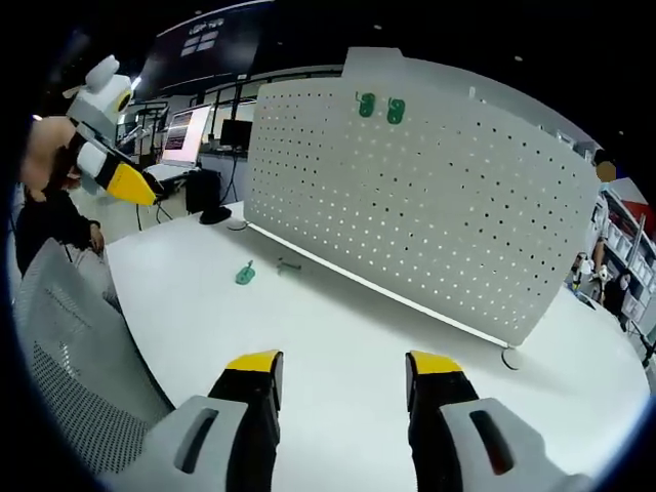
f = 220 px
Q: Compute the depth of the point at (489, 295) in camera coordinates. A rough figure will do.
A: 12 inches or so.
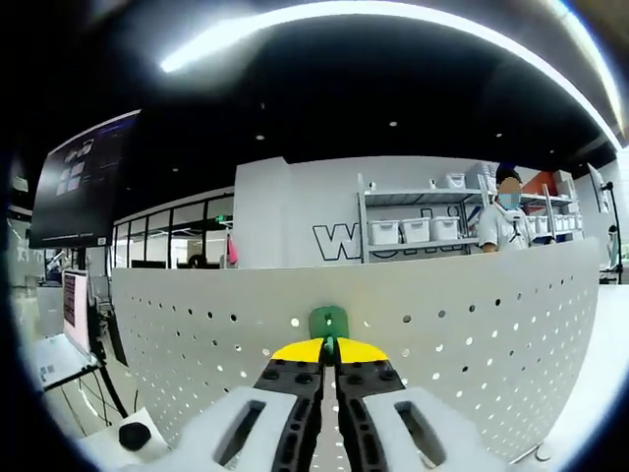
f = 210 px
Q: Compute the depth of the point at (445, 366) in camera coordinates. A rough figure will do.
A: 5 inches or so.
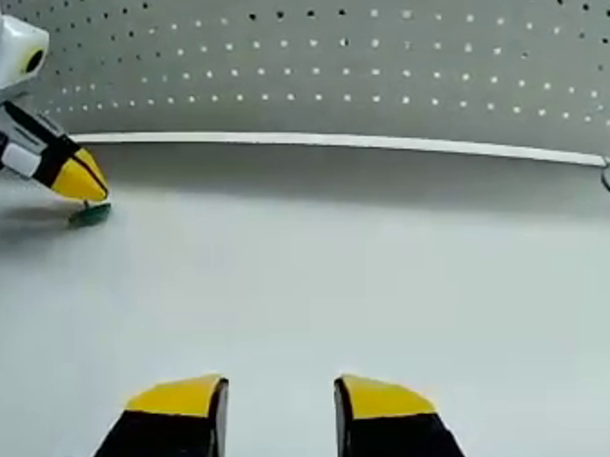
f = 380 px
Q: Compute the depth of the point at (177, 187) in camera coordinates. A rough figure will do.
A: 13 inches or so.
